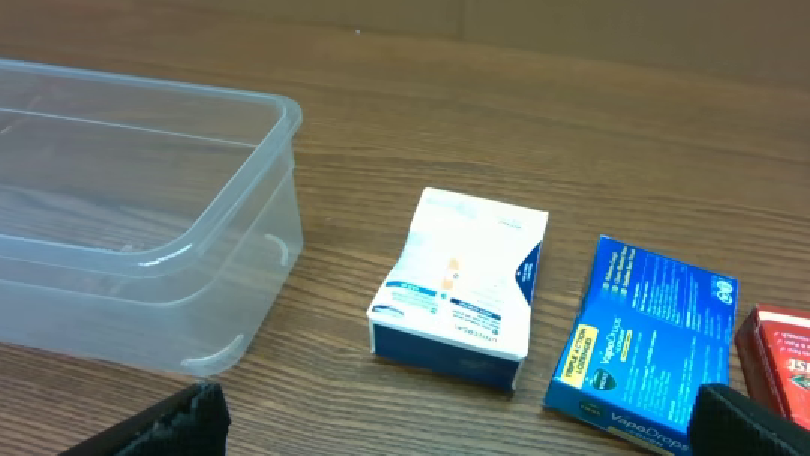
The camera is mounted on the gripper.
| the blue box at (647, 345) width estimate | 7 cm |
